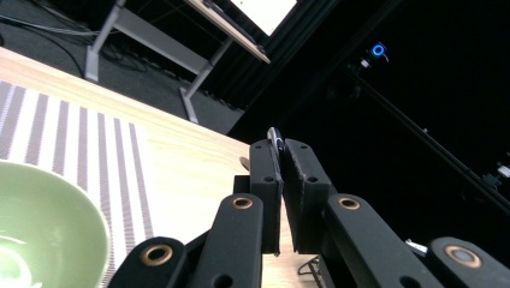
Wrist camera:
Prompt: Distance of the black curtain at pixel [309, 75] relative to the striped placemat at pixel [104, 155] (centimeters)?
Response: About 152.0 cm.

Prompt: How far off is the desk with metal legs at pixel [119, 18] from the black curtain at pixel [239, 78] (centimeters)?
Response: About 120.4 cm.

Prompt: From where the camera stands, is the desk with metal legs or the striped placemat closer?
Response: The striped placemat.

